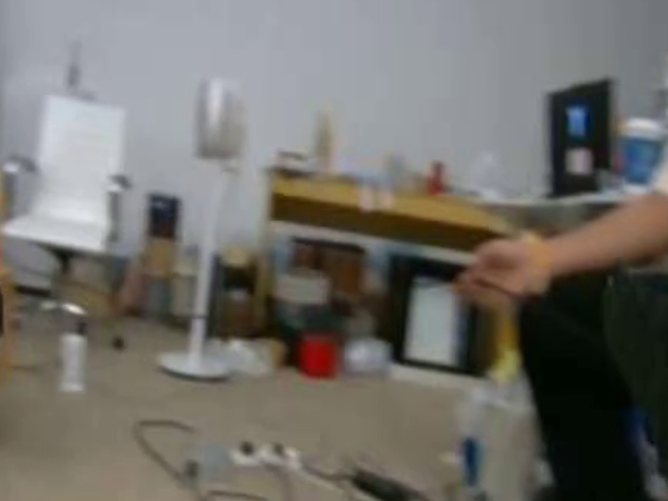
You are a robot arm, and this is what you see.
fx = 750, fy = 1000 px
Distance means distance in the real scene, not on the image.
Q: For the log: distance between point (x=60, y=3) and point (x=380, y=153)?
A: Going straight from point (x=60, y=3) to point (x=380, y=153) covers 2.19 m.
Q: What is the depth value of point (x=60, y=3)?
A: The range from the camera to point (x=60, y=3) is 4.68 m.
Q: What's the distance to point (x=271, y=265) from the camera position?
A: From where the picture was taken, point (x=271, y=265) is about 4.25 m away.
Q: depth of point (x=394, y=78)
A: Along the camera's viewing axis, point (x=394, y=78) is 5.00 m out.
